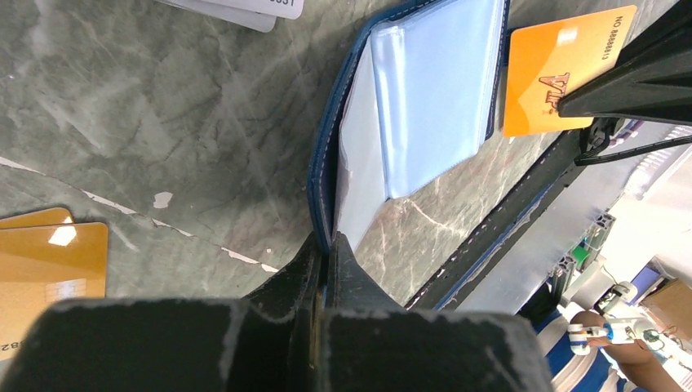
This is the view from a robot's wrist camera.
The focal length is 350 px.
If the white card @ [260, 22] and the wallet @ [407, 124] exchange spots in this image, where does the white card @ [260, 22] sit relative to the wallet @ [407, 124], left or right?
Right
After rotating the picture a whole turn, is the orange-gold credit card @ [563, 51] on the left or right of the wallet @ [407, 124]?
Right
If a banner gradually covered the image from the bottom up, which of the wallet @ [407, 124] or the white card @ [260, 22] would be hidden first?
The wallet
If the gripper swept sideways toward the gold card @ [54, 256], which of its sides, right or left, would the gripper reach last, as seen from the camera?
Left
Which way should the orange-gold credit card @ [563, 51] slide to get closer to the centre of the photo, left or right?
Left
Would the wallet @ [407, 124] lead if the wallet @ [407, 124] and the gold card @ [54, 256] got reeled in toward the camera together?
No
